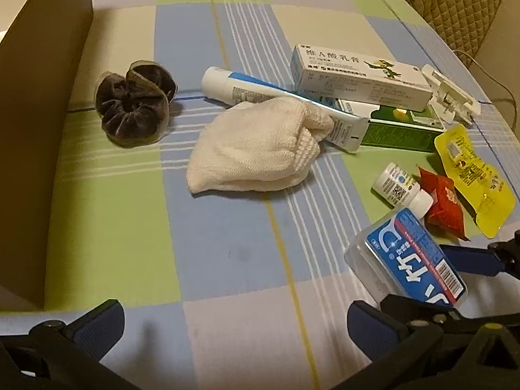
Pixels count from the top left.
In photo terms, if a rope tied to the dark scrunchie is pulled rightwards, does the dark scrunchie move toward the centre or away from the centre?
toward the centre
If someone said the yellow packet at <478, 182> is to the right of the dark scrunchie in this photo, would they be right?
yes
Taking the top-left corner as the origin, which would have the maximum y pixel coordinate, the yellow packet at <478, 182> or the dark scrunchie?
the yellow packet
